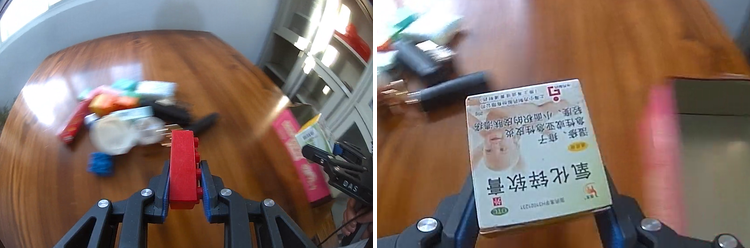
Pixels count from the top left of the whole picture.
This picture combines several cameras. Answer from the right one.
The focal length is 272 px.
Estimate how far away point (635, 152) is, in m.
0.21
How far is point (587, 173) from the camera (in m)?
0.09
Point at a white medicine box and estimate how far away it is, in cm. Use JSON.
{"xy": [536, 151], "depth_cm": 9.1}
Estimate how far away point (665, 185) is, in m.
0.15
